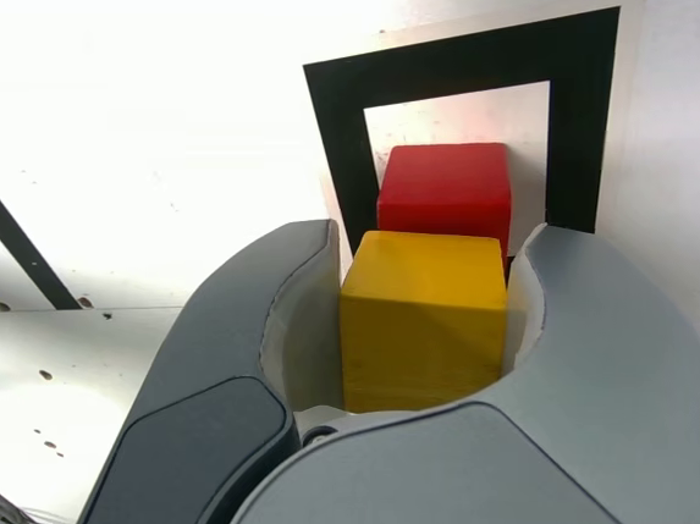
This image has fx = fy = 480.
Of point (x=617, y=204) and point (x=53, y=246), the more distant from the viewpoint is point (x=53, y=246).
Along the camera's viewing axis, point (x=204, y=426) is 6.8 centimetres out.
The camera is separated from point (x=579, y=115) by 15.8 centimetres.
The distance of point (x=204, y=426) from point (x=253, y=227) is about 15.1 centimetres.
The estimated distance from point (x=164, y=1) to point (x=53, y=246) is 14.9 centimetres.
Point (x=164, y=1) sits 15.8 centimetres from the camera.
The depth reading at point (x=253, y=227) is 21.2 centimetres.
